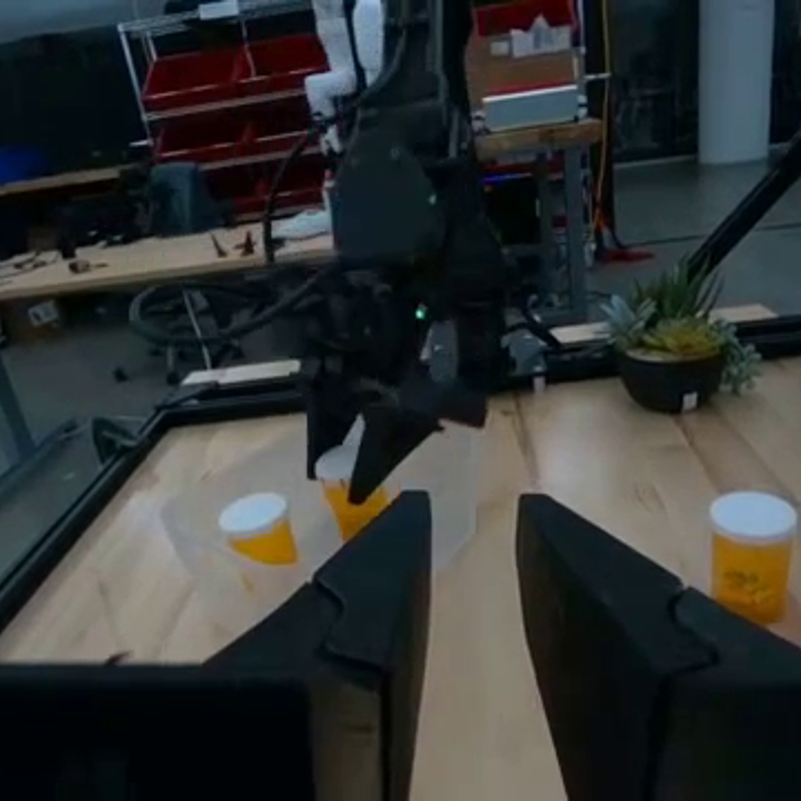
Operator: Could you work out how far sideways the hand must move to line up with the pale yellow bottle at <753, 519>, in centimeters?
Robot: Right: 17.7 centimeters
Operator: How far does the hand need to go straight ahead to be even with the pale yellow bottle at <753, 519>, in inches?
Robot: 10.4 inches
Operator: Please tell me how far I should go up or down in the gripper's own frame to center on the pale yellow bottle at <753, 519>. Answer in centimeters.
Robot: Down: 14.2 centimeters
